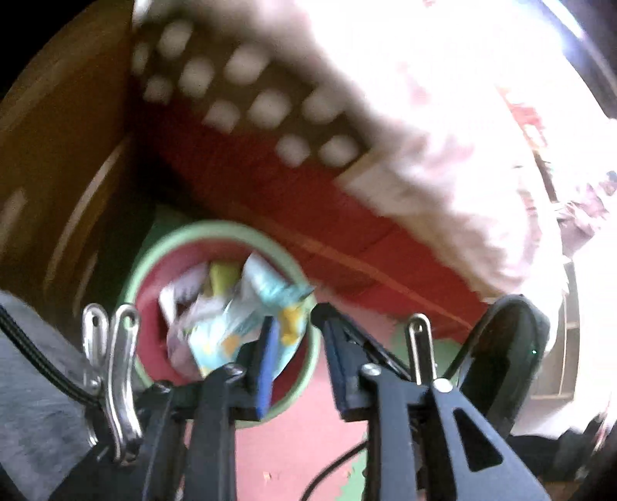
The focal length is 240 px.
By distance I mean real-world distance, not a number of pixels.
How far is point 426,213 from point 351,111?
14.3cm

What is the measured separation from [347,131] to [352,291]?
43.0 centimetres

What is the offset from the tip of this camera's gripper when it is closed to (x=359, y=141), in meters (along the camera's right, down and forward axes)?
(0.057, -0.146, 0.062)

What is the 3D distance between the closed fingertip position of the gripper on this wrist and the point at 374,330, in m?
0.601

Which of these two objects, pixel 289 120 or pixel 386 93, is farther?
pixel 289 120

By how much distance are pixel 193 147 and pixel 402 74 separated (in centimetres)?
23.0

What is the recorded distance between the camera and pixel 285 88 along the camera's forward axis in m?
0.161

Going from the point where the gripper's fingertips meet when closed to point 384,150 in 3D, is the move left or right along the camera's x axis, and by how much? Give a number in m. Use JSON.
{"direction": "right", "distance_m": 0.074}

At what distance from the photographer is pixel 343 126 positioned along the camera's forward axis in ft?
0.609

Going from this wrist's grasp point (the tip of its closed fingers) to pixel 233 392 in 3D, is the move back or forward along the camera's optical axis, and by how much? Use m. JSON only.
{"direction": "back", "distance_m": 0.061}

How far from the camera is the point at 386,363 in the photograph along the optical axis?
94 mm

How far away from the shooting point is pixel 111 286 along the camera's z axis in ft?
1.050

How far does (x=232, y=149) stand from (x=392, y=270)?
0.338 m

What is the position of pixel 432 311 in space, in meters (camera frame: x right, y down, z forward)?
(0.362, 0.131, 0.554)

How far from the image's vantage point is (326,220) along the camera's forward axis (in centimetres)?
32.7

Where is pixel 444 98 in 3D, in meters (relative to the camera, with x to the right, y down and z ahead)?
(0.131, -0.146, 0.142)

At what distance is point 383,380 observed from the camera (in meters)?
0.070

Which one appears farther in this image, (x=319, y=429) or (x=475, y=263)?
(x=319, y=429)

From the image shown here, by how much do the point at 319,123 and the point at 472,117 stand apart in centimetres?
16.0

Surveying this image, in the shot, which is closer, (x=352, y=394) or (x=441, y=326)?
(x=352, y=394)

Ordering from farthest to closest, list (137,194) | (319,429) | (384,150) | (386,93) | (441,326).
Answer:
(441,326) > (319,429) > (137,194) > (384,150) > (386,93)

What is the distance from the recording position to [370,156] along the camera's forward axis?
202 mm

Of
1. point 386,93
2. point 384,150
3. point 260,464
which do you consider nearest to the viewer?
point 386,93

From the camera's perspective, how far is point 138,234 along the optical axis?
0.375 meters

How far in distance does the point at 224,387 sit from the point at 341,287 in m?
0.511

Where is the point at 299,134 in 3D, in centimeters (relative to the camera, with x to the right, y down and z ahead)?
(0.1, -12.1, 20.0)

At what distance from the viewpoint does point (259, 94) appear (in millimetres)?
168
